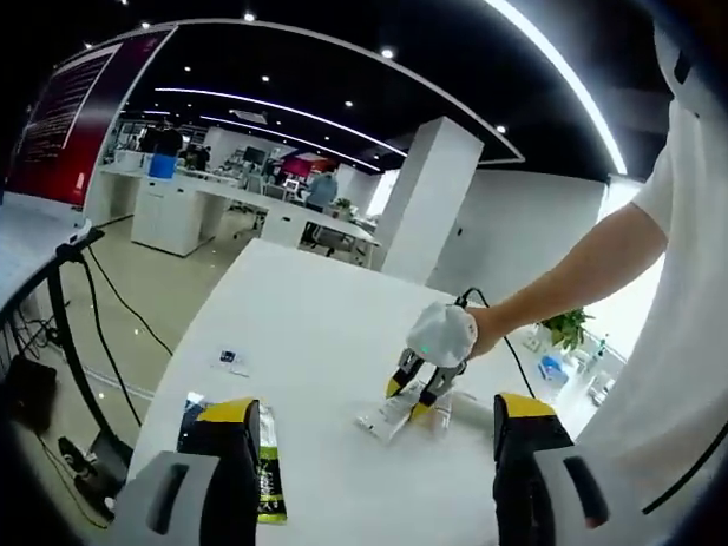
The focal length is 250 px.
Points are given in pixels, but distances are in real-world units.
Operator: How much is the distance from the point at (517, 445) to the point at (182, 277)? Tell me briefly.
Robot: ~2.34 m
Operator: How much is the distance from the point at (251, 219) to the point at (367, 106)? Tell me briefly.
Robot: ~3.13 m
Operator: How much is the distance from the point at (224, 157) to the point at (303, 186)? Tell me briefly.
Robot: ~2.57 m
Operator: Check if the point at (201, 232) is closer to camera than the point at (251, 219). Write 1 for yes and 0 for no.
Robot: 1
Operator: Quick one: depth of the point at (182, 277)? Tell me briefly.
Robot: Roughly 1.74 m.
